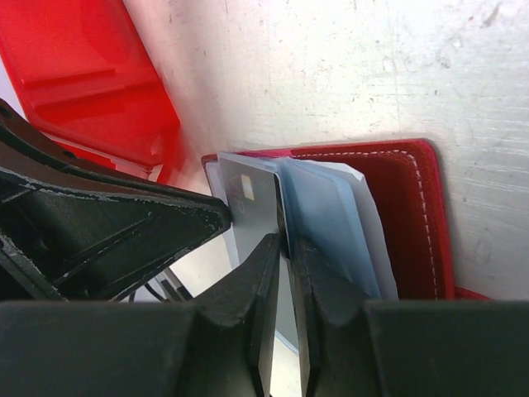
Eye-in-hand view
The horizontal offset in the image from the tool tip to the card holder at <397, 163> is 1.2 inches to the right.
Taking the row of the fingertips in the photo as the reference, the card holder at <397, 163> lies above it.
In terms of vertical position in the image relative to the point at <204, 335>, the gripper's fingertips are further up.
